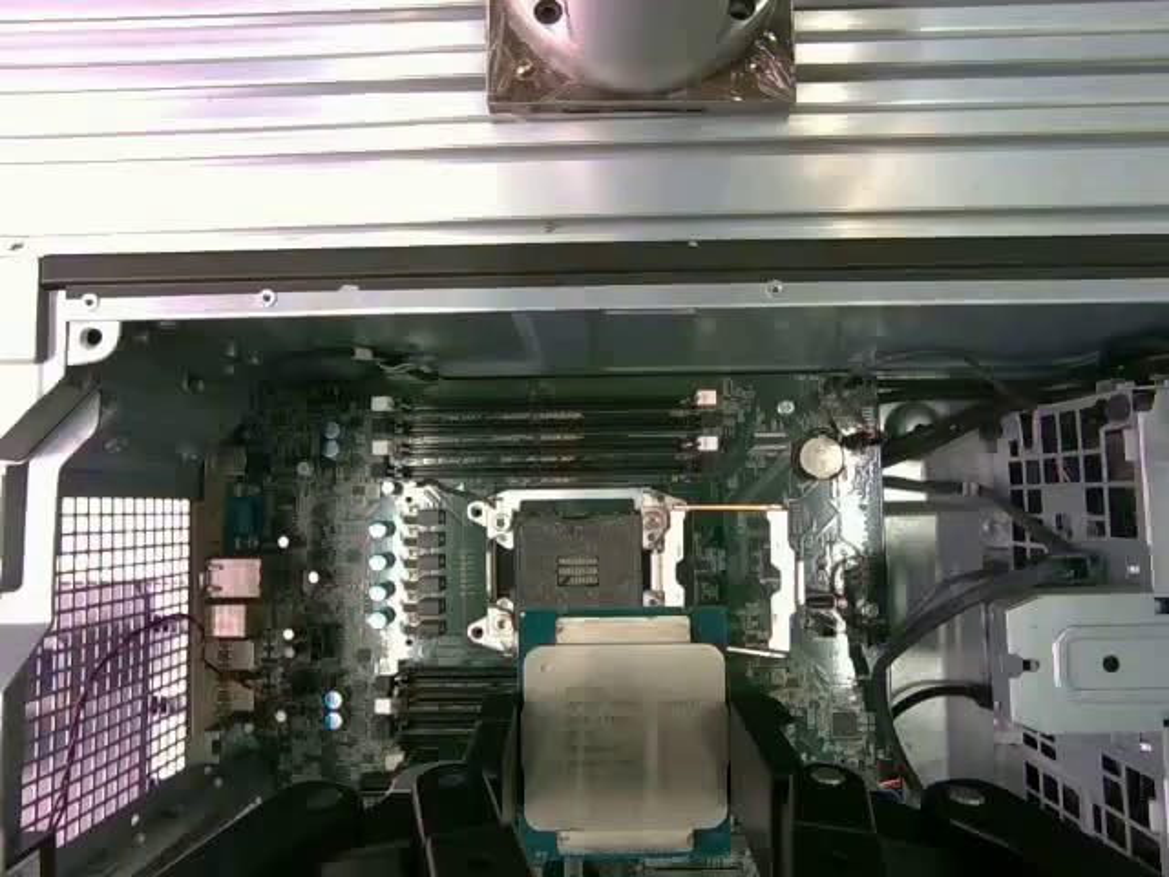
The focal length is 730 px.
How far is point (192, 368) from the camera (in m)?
0.258
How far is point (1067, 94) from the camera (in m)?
0.370
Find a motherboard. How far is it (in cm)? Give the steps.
Location: (404, 516)
Endpoints: (203, 586), (883, 586)
Size in the image = 883 - 203 = 680 px
Physical size ≈ 30.3 cm
Distance = focal length × physical size / size in the image = 730 × 30.3 / 680 = 32.5 cm
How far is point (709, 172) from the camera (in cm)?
37.4
